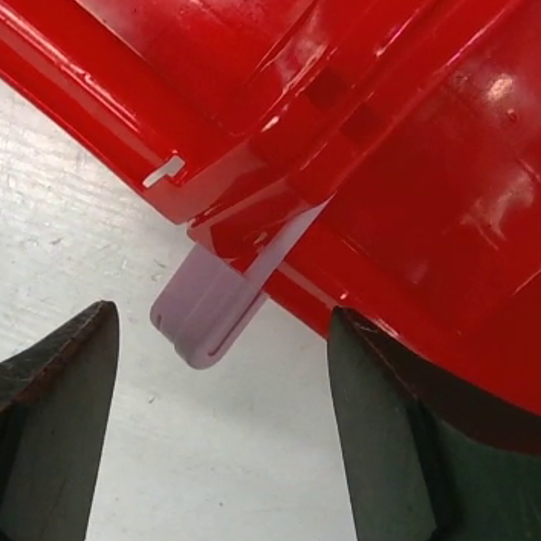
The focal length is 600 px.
1. how far ahead of the gripper tips is the red bin at (433, 63) along its axis
Roughly 0.015 m.
2. Please say distance from gripper finger tip until the toothbrush at (205, 314).
Roughly 0.005 m.
3. how far sideways is the red bin at (433, 63) from the tool tip
Right 0.040 m.
